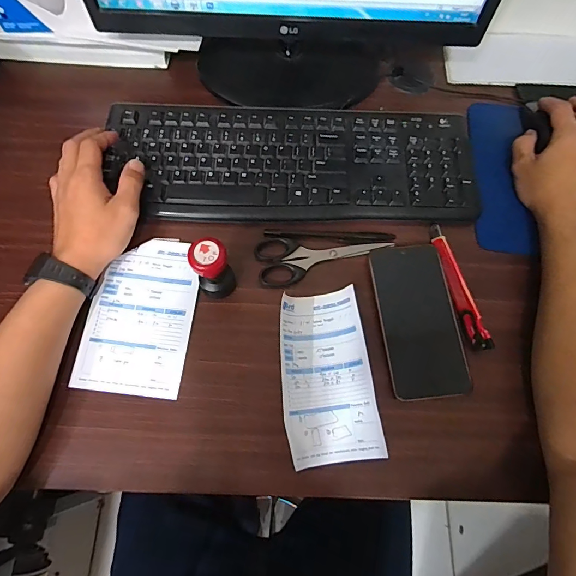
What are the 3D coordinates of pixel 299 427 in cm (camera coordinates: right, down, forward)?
(1.0, 12.9, 35.2)

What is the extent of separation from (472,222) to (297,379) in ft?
0.890

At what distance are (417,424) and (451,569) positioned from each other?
89.4 centimetres

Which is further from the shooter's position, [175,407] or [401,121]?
[401,121]

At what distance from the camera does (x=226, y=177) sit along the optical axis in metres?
0.437

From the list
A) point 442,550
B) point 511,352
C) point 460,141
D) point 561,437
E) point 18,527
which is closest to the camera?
point 561,437

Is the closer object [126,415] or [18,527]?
[126,415]

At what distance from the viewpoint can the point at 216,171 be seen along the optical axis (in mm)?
440

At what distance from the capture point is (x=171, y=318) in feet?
1.299

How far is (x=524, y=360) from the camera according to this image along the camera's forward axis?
387 millimetres

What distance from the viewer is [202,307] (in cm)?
40.1

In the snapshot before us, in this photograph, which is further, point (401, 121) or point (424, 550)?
point (424, 550)

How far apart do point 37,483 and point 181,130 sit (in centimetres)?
39.4

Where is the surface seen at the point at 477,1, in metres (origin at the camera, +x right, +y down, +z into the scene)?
(0.198, -0.298, 0.398)

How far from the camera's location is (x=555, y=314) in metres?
0.371

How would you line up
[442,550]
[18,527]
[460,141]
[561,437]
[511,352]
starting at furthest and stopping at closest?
[442,550] > [18,527] > [460,141] > [511,352] > [561,437]

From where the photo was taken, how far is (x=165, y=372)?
379mm

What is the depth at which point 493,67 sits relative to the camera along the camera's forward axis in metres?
0.529

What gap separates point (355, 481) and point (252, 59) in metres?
0.525

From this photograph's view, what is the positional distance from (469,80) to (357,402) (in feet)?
1.527

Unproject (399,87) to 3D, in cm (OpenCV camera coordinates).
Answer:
(15.1, -27.2, 51.7)

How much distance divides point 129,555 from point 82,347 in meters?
0.316

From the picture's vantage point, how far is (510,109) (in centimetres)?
49.9
